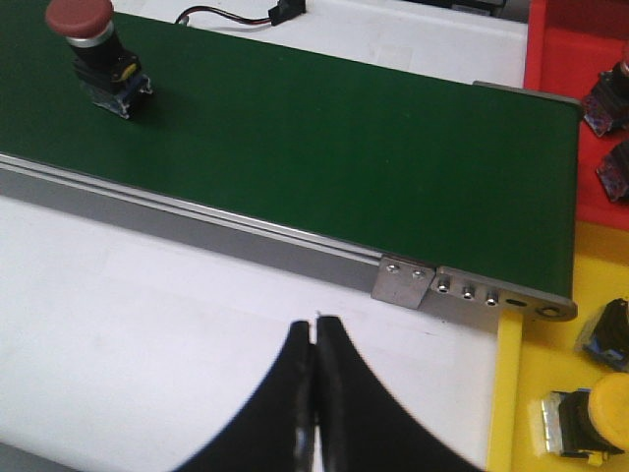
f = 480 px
the spot at pixel (390,354) camera range - 33 centimetres
the spot at pixel (390,354) / the spot at pixel (337,167) distance - 13 centimetres
measured distance the spot at pixel (124,27) to the spot at pixel (478,106) - 28 centimetres
the spot at pixel (155,64) distance from the spot at pixel (28,160) - 11 centimetres
lens-to-spot at pixel (155,64) distance - 37 centimetres
